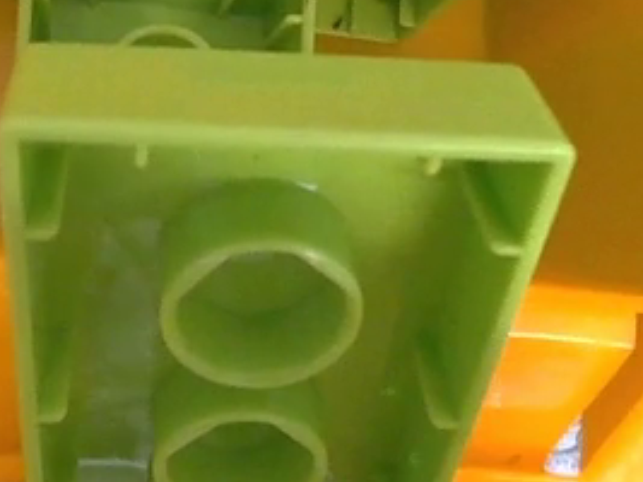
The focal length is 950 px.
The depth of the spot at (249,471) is 7 cm.
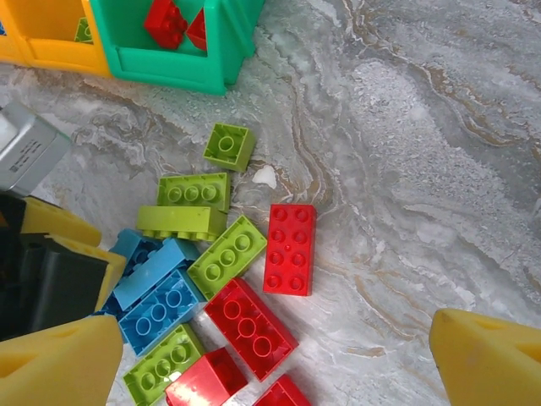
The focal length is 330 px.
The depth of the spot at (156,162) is 31 cm.
